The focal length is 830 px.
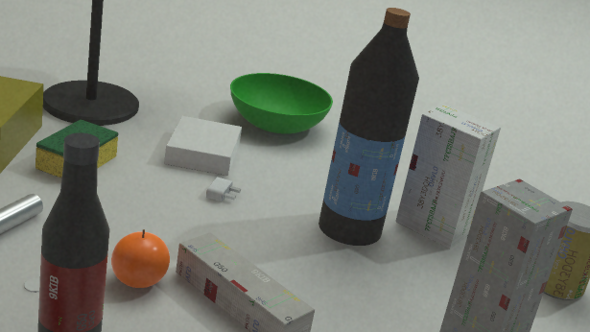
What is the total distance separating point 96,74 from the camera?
1.323 m

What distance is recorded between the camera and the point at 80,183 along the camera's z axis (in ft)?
2.465

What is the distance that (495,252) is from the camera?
2.781 ft

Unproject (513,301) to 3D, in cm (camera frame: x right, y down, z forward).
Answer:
(22.5, 14.0, 85.2)

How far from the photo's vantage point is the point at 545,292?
106.9 cm

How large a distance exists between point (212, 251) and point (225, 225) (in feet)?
0.447

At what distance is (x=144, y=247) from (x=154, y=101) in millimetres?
527

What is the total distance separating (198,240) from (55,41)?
750 millimetres

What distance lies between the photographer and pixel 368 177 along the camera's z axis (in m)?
1.058

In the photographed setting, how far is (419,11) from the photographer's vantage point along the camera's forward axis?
220.8 centimetres

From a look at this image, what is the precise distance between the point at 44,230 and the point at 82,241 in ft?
0.125

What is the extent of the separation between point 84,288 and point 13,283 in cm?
17.6

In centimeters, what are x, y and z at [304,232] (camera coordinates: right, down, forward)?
(1.3, 8.9, 111.4)

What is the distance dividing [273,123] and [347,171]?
11.37 inches

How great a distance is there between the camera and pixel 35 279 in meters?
0.935

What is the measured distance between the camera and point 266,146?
1327mm

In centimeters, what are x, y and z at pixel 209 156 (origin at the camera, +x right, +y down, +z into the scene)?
(-12.3, -1.3, 120.8)

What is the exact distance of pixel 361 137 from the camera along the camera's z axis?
1037 mm
